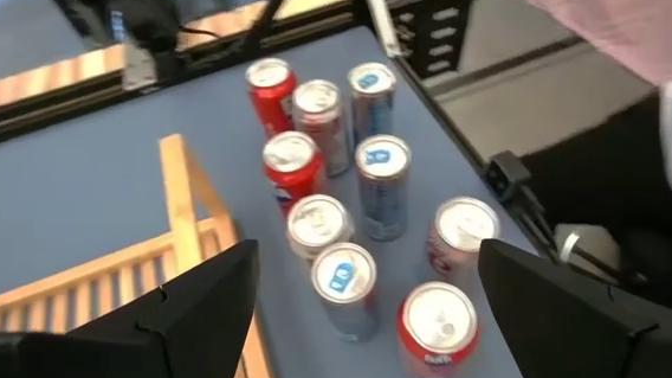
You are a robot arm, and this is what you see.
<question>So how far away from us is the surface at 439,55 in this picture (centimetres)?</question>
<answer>It's 85 centimetres away.</answer>
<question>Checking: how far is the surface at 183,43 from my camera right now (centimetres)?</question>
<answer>Looks like 73 centimetres.</answer>
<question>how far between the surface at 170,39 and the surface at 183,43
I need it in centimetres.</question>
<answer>Around 11 centimetres, point to point.</answer>
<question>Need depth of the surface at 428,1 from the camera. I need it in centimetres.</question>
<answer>I'd say 74 centimetres.</answer>
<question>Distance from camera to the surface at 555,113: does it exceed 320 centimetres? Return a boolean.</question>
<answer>False</answer>
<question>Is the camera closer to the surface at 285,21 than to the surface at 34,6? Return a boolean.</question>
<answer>True</answer>
